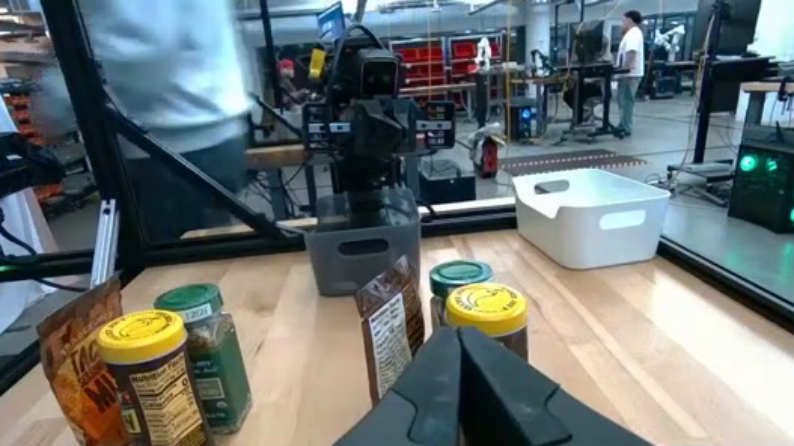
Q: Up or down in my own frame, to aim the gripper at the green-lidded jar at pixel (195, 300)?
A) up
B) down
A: B
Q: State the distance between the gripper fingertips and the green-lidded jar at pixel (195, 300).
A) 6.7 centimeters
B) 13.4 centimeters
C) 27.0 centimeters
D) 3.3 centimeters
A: C
